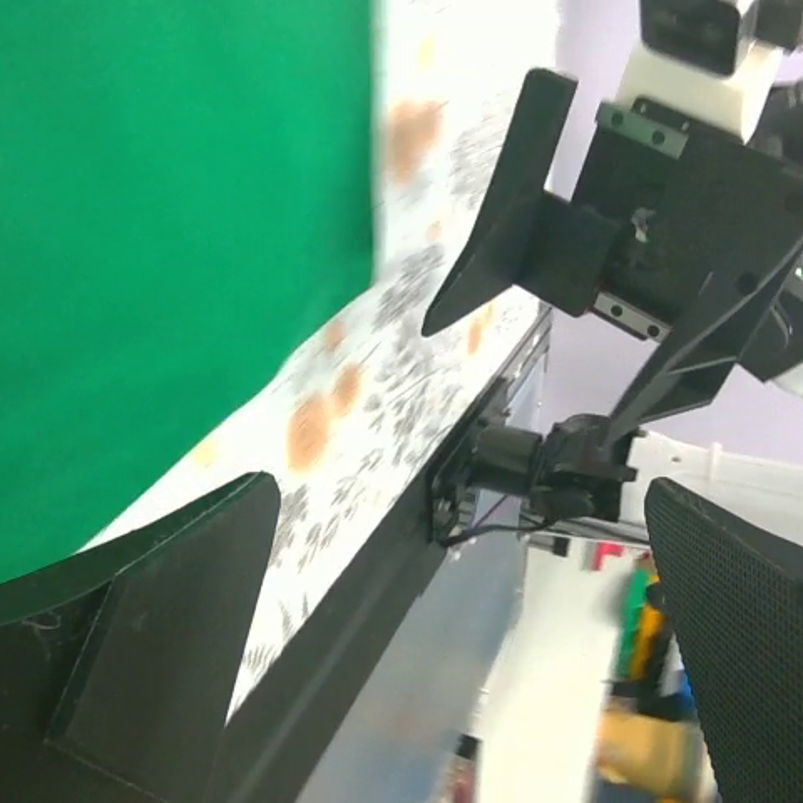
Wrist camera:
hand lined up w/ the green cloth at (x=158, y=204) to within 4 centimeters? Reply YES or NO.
NO
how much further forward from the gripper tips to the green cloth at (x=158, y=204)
Approx. 3.4 inches
